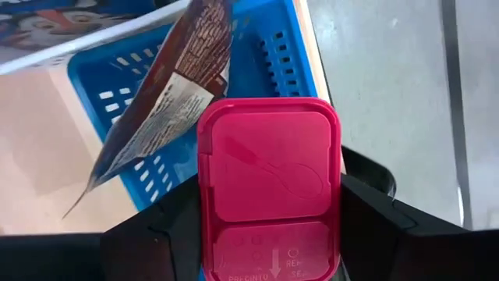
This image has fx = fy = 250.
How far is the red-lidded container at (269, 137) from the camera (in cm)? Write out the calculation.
Actual size ≈ 4.5 cm
Opposite edges: (201, 189), (339, 189)
Size in the image = 339 - 201 = 138 px
Depth = focal length · actual size / size in the image = 250 · 4.5 / 138 = 8.2 cm
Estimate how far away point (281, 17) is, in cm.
13.5
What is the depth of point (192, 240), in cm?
7.8
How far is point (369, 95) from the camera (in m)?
1.157
